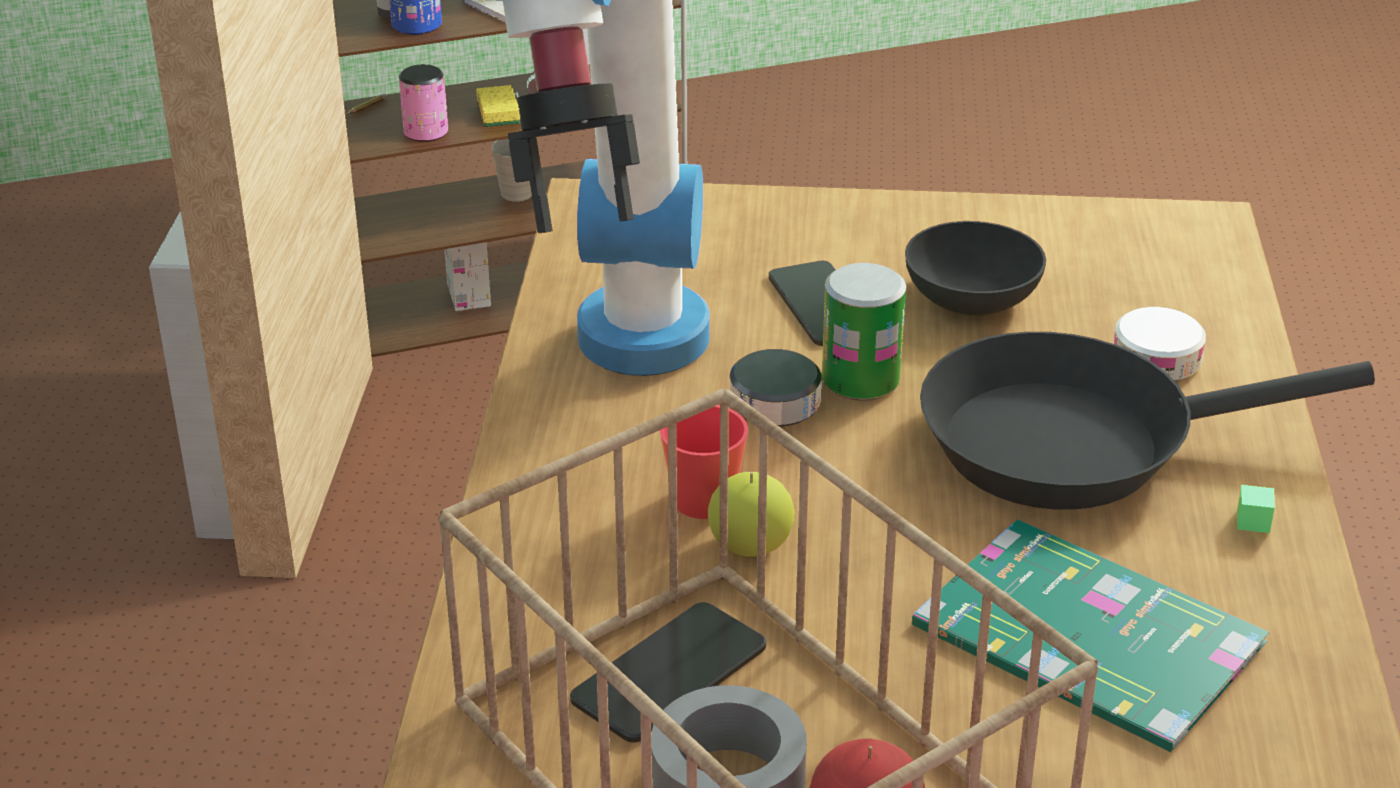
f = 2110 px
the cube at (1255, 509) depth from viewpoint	5.9 feet
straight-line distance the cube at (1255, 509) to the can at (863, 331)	1.2 feet
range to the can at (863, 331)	6.3 feet
